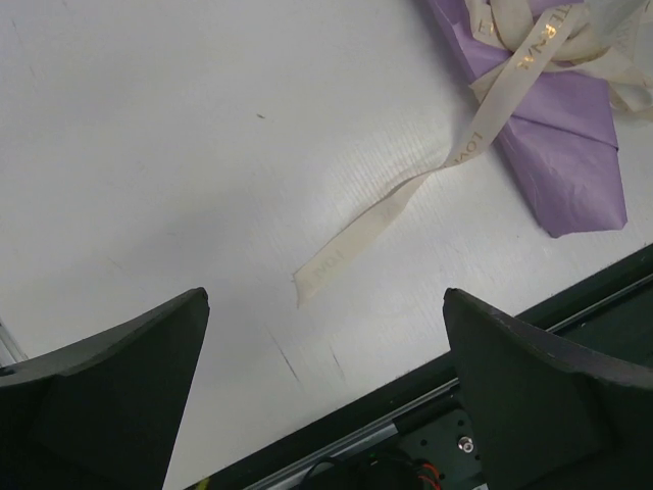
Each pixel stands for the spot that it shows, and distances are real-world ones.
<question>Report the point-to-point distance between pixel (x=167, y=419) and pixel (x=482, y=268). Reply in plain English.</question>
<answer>About 12.6 inches apart.</answer>
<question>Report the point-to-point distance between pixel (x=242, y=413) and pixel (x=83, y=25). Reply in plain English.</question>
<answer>About 14.5 inches apart.</answer>
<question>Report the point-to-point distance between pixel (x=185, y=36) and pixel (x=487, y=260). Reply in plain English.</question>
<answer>About 13.1 inches apart.</answer>
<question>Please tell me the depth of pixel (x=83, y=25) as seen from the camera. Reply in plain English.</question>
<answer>Estimated at 13.1 inches.</answer>
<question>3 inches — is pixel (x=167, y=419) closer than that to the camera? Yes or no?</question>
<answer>No.</answer>
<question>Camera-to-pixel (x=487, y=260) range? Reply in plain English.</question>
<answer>14.6 inches.</answer>
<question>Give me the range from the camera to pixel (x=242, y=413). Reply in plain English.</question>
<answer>Roughly 14.8 inches from the viewpoint.</answer>
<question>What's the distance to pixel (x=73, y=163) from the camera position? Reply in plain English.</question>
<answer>It's 13.5 inches away.</answer>
